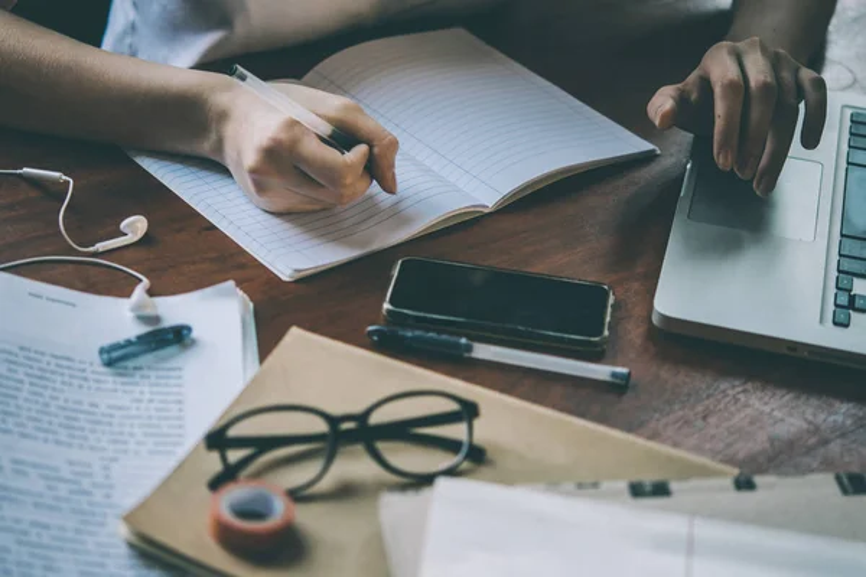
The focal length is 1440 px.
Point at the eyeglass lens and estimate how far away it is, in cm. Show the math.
Position in the image: (292, 455)
Edges: (231, 426), (326, 459)
Size in the image = sqrt((326 - 231)**2 + (459 - 426)**2) = 101 px
Physical size ~ 5.1 cm
Distance = focal length * physical size / size in the image = 1440 * 5.1 / 101 = 72.7 cm
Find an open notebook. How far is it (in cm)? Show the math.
Position in the image: (439, 155)
Edges: (201, 211), (586, 107)
Size in the image = sqrt((586 - 201)**2 + (211 - 107)**2) = 399 px
Physical size ~ 27.2 cm
Distance = focal length * physical size / size in the image = 1440 * 27.2 / 399 = 98.2 cm
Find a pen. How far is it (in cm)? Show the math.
Position in the image: (497, 354)
Edges: (367, 331), (630, 377)
Size in the image = sqrt((630 - 367)**2 + (377 - 331)**2) = 267 px
Physical size ~ 15.0 cm
Distance = focal length * physical size / size in the image = 1440 * 15.0 / 267 = 80.9 cm
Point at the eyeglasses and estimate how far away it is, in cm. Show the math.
Position in the image: (329, 432)
Edges: (208, 449), (471, 429)
Size in the image = sqrt((471 - 208)**2 + (449 - 429)**2) = 264 px
Physical size ~ 13.4 cm
Distance = focal length * physical size / size in the image = 1440 * 13.4 / 264 = 73.1 cm
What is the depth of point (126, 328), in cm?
81.1
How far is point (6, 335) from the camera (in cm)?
79.1
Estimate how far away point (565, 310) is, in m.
0.836
